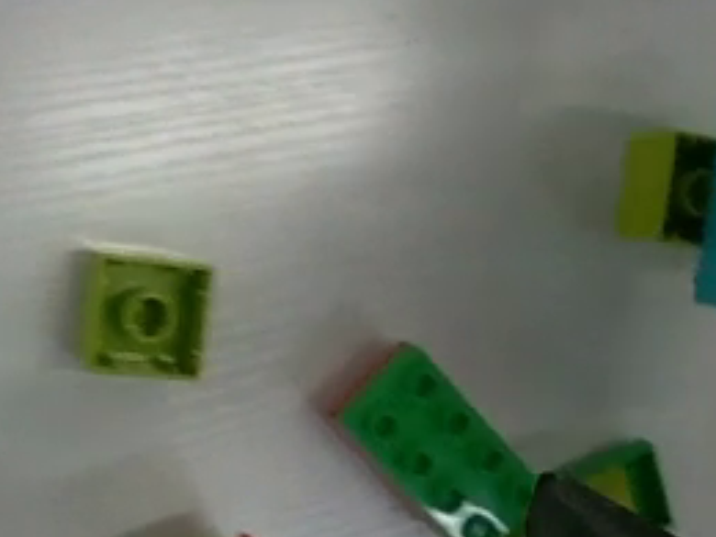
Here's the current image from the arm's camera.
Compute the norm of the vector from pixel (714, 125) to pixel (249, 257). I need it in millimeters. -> That's roughly 164 mm.
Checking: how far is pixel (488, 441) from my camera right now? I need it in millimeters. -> 314 mm.
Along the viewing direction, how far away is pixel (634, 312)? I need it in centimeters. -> The depth is 36.3 cm.
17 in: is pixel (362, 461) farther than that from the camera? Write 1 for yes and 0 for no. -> 0
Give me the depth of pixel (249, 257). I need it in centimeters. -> Roughly 31.2 cm from the viewpoint.
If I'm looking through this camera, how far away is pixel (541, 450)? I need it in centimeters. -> Roughly 35.5 cm from the viewpoint.
